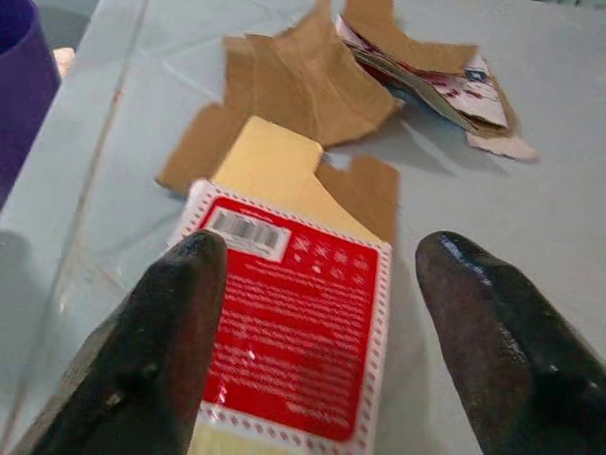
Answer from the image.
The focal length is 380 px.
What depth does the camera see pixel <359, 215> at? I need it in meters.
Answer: 0.181
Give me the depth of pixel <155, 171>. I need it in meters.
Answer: 0.186
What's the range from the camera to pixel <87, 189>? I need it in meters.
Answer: 0.175
